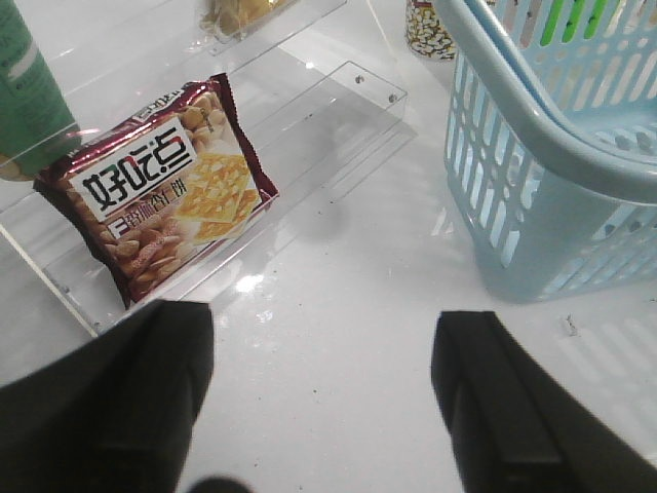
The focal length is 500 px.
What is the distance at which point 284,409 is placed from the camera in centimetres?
34.5

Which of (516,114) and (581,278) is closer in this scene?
(516,114)

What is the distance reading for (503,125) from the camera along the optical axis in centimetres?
33.0

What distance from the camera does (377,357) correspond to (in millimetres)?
366

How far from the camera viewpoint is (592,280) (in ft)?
1.220

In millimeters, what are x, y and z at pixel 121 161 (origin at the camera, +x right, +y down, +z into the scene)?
(-133, -40, 323)

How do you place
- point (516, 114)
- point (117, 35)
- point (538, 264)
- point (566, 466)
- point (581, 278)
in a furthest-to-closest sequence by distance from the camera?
point (117, 35) > point (581, 278) > point (538, 264) > point (516, 114) > point (566, 466)

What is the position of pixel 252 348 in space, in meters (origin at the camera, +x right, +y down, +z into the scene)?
(-0.057, 0.092, 0.371)

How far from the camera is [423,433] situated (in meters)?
0.334

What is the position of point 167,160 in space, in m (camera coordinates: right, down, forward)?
(-0.110, -0.043, 0.344)

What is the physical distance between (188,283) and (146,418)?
333 millimetres

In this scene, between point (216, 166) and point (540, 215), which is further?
point (216, 166)

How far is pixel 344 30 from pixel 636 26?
0.313 metres

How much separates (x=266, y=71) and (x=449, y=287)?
0.322m

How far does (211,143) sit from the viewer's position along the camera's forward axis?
0.365 meters

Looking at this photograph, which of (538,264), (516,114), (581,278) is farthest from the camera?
(581,278)

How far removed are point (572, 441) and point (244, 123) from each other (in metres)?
0.478

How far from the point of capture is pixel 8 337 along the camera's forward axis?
38.1 cm

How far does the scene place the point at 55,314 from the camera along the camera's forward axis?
39.1 cm

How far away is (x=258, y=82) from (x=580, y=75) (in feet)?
1.046

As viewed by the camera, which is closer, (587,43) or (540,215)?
(540,215)

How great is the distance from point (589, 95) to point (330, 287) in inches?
11.85

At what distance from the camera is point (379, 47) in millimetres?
590
